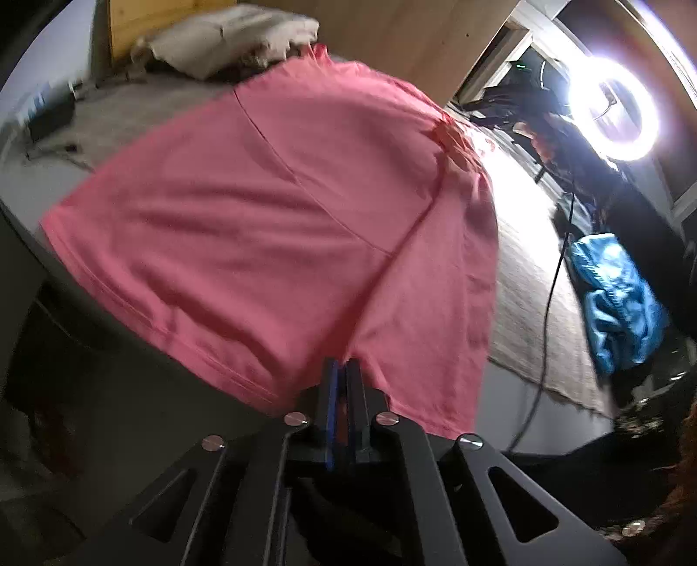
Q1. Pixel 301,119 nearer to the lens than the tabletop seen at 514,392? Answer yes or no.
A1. no

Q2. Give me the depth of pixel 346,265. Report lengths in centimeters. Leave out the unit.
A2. 17.7

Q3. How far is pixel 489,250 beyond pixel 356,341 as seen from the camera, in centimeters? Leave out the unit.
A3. 9.3

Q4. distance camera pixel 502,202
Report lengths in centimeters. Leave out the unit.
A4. 33.0

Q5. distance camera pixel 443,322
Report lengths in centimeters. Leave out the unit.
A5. 18.2

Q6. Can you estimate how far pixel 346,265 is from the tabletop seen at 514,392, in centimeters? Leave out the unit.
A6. 18.4

